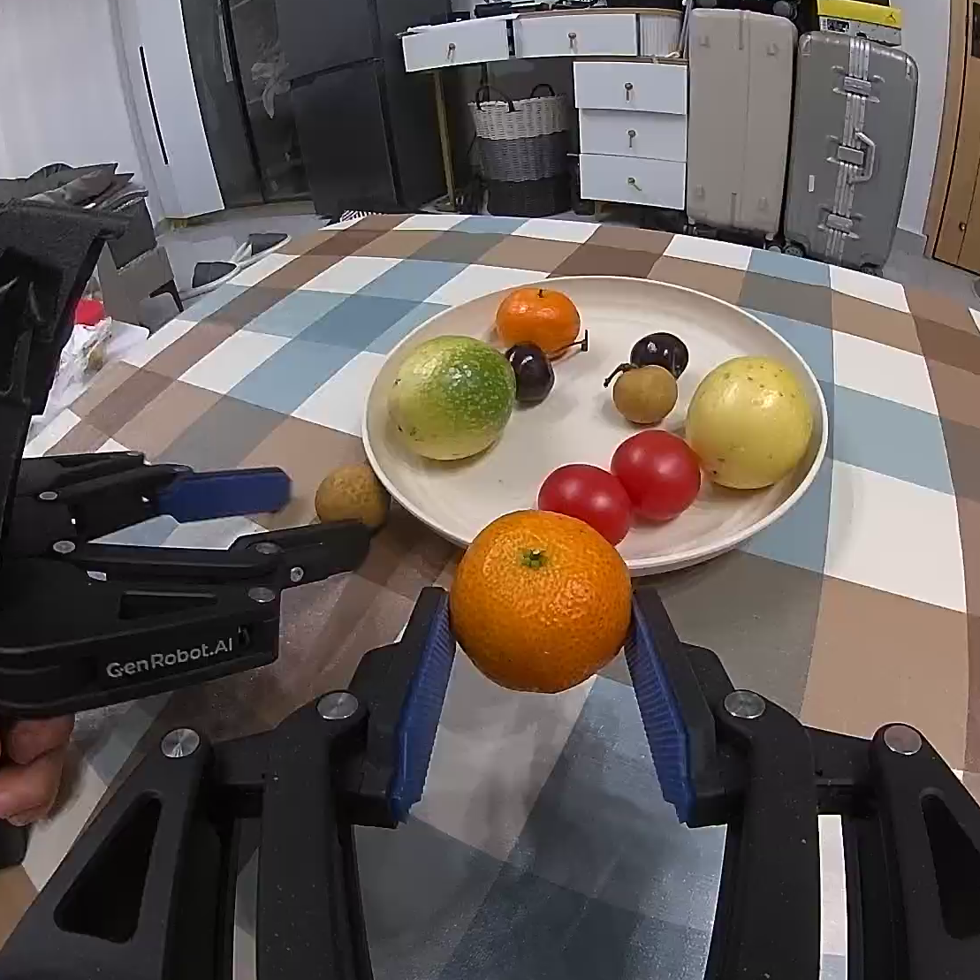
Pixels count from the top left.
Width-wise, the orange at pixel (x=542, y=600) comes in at 41 mm.
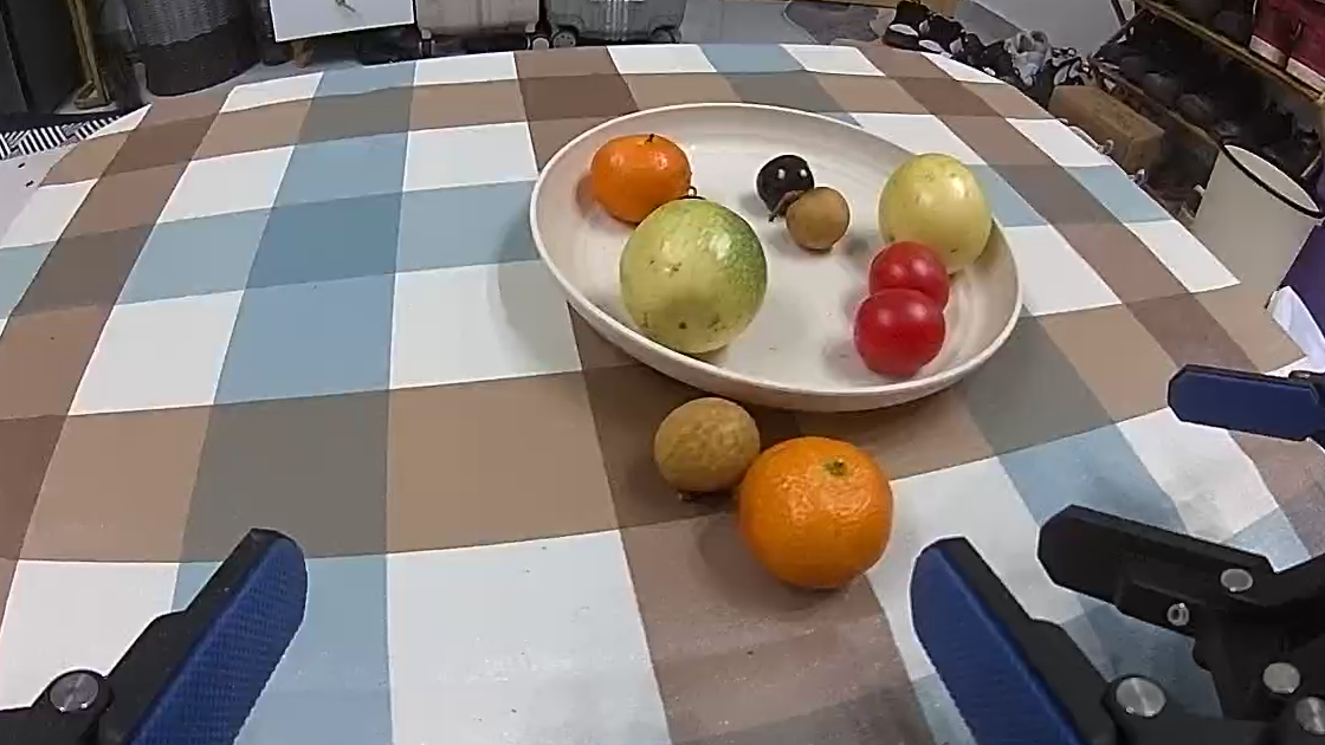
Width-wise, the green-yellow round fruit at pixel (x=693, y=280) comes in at 55 mm.
